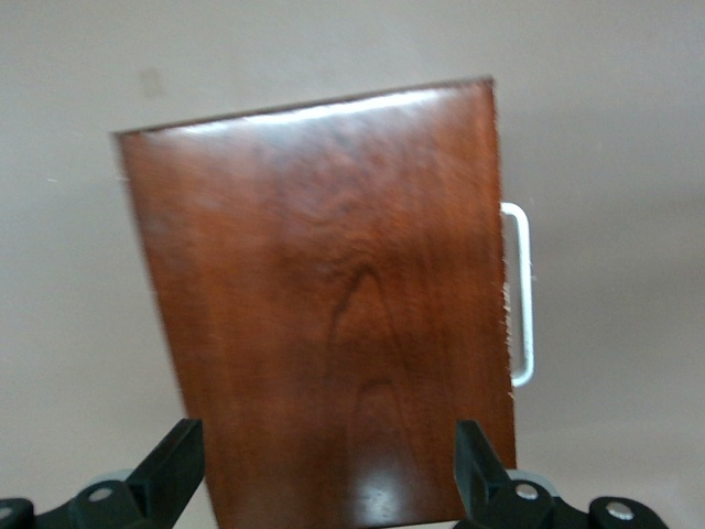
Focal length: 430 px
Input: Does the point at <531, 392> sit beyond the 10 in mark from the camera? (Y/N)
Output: Y
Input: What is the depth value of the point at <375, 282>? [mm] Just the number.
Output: 306
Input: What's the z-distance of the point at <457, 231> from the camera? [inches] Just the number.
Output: 11.7
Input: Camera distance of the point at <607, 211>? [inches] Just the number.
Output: 19.6
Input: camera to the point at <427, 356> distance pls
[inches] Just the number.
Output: 12.6
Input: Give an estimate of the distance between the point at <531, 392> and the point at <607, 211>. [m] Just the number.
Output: 0.246
